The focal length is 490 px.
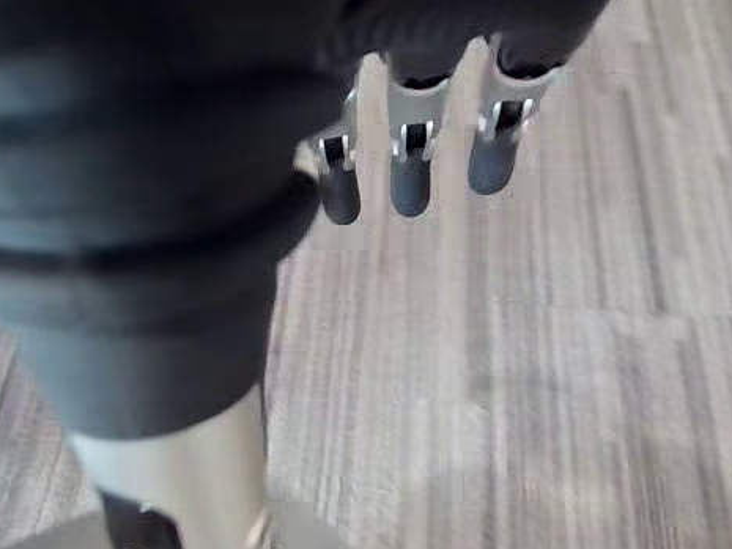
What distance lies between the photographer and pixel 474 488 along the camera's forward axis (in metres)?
0.530

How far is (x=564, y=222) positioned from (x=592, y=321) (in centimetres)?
13.4

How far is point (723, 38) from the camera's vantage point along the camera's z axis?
0.826 metres

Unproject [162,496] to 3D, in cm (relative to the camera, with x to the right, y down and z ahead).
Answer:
(-3.6, 3.9, 8.3)

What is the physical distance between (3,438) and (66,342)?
0.597 meters

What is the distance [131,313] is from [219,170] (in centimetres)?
2.3

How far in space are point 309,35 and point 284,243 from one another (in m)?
0.027

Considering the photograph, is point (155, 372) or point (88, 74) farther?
point (155, 372)

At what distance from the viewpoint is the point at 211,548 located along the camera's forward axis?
0.094 meters

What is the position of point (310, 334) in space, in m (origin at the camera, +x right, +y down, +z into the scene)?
(-0.067, 0.072, 0.590)

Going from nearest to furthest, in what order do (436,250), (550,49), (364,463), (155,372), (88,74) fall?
(88,74) < (155,372) < (550,49) < (364,463) < (436,250)

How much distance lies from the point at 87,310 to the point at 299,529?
0.150 meters

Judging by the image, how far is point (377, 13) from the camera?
70 millimetres

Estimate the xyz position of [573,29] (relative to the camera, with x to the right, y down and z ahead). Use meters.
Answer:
(0.034, -0.041, 0.089)

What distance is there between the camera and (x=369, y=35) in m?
0.072

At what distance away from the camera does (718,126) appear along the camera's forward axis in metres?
0.750

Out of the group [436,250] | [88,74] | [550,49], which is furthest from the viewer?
[436,250]

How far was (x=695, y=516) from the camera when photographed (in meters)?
0.532

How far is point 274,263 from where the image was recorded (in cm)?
7.6

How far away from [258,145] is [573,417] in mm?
584

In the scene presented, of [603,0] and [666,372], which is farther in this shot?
[666,372]

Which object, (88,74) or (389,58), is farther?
(389,58)

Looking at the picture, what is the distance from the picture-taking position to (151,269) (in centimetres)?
6.3
